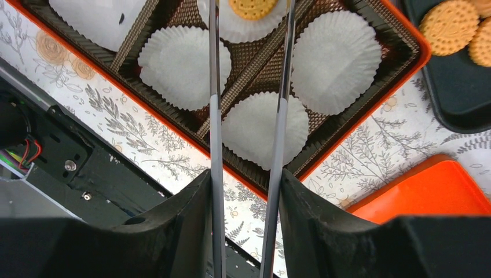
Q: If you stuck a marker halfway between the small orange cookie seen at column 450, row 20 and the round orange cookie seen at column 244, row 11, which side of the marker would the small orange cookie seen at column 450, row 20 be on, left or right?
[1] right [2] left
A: 1
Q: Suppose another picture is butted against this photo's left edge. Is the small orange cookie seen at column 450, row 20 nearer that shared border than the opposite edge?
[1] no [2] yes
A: 1
